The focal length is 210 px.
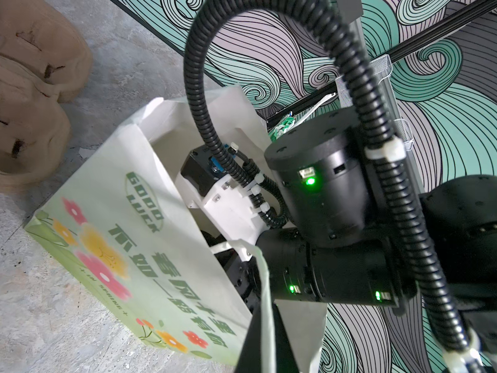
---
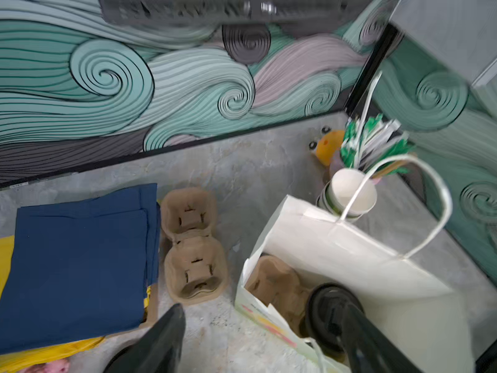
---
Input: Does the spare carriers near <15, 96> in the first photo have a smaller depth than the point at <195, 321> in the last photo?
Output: yes
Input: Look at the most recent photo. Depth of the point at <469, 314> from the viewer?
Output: about 432 millimeters
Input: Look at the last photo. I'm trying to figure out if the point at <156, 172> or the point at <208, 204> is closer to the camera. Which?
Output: the point at <208, 204>
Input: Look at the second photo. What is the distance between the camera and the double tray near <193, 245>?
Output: about 408 millimeters
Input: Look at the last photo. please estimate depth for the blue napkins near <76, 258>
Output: about 384 millimeters
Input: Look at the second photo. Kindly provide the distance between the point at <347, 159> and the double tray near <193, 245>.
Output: about 340 millimeters
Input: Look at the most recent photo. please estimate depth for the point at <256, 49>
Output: about 534 millimeters
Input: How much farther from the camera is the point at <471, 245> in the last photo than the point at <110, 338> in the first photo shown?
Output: 276 millimeters
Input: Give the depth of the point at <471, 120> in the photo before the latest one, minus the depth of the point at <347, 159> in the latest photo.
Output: 114 millimeters
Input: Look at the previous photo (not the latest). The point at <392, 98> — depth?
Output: about 593 millimeters
